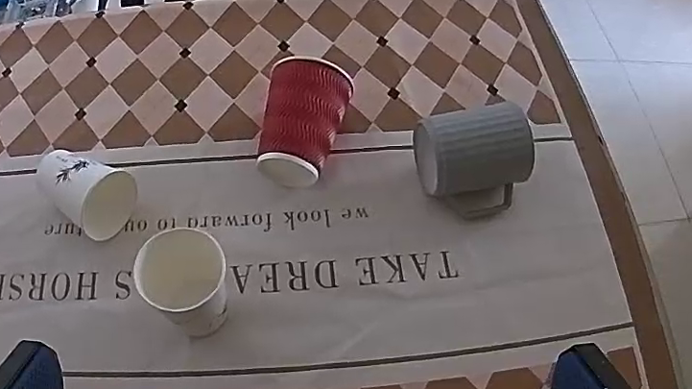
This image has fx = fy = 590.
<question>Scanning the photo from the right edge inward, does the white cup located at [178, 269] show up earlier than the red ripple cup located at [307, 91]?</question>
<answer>no</answer>
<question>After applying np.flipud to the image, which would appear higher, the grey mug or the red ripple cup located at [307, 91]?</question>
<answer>the grey mug</answer>
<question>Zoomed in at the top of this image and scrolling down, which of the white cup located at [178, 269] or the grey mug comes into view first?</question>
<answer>the grey mug</answer>
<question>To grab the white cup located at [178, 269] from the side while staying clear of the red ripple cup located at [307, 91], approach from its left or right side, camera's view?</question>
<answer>left</answer>
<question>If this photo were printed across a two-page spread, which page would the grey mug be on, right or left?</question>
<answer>right</answer>
